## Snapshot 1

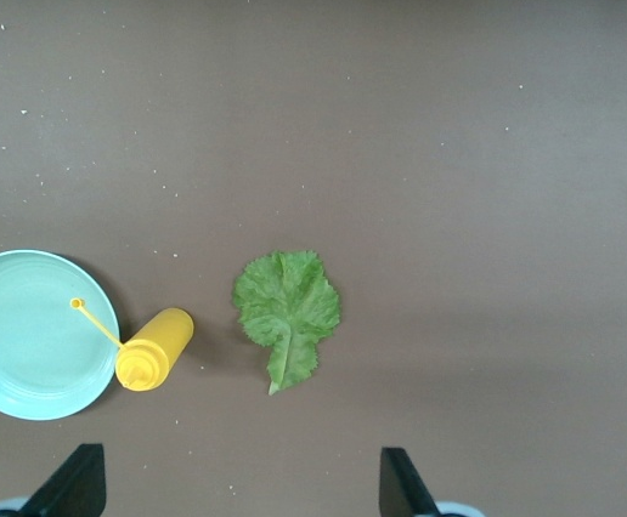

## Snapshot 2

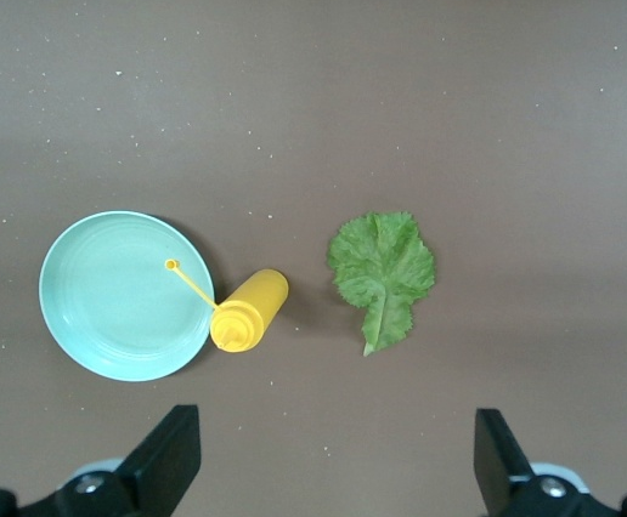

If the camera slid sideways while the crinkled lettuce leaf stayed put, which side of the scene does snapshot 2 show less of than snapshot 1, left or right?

right

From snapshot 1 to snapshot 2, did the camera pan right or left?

left

